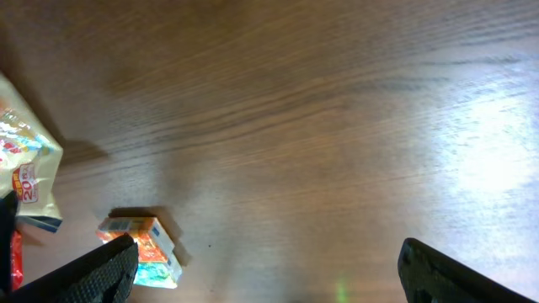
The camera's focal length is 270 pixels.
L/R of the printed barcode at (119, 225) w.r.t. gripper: left
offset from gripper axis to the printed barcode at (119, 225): left by 0.167 m and down by 0.133 m
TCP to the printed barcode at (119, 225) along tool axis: 0.170 m
